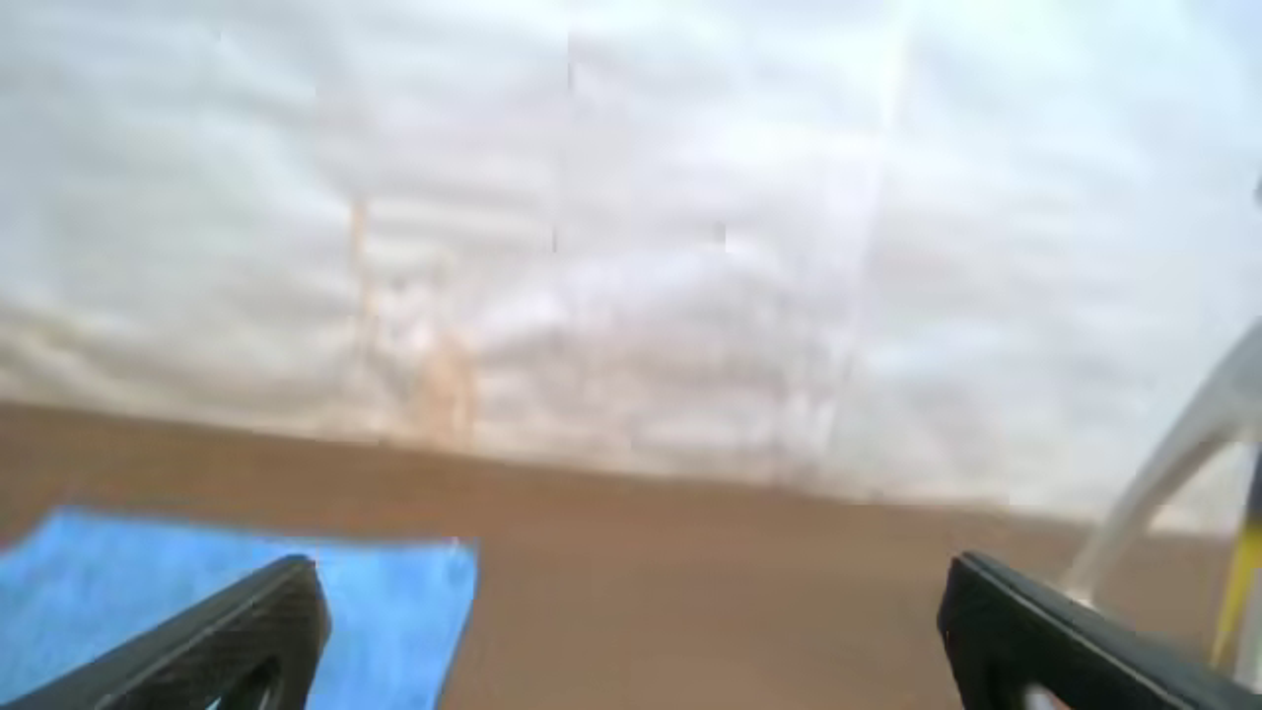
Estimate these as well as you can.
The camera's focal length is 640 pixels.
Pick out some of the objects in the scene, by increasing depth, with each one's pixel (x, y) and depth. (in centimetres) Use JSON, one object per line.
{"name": "blue cloth", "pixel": [81, 584], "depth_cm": 38.8}
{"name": "white plastic chair", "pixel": [1225, 411], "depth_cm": 39.4}

